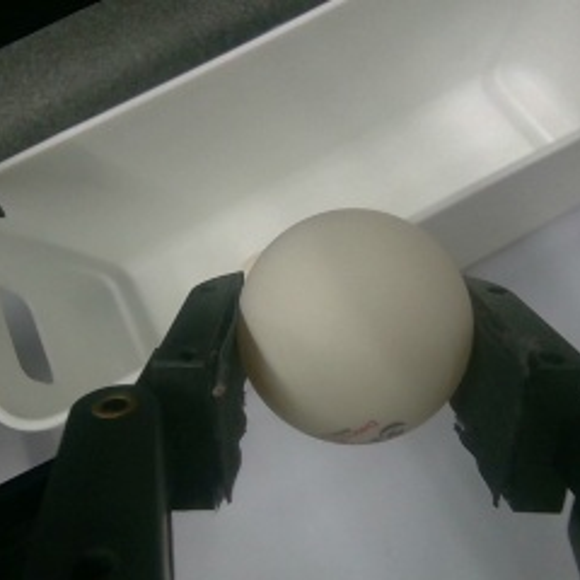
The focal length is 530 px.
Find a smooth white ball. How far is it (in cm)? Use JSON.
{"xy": [356, 325], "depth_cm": 8.1}
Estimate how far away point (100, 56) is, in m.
1.26
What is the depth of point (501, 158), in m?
0.27
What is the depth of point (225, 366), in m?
0.08
